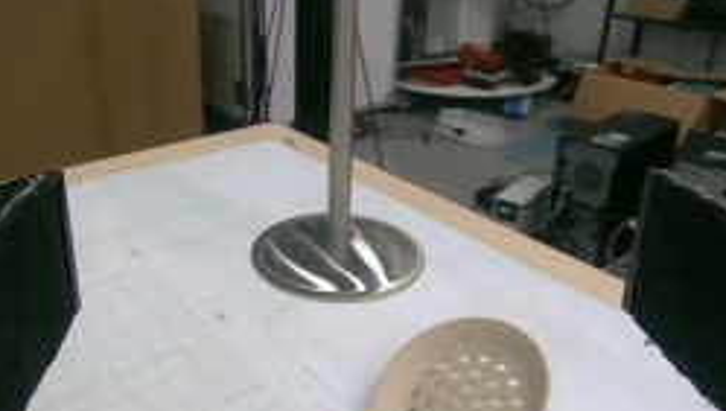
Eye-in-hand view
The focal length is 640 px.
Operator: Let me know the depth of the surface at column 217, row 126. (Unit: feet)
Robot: 8.6
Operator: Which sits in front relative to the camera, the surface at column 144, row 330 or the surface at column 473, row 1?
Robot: surface at column 144, row 330
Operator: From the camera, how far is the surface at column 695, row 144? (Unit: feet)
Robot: 5.9
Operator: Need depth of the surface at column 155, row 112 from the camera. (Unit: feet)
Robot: 6.8
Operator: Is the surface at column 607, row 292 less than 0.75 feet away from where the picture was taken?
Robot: No.
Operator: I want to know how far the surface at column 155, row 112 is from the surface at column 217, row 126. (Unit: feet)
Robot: 1.8
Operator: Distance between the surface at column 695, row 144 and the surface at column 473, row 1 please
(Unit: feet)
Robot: 5.5
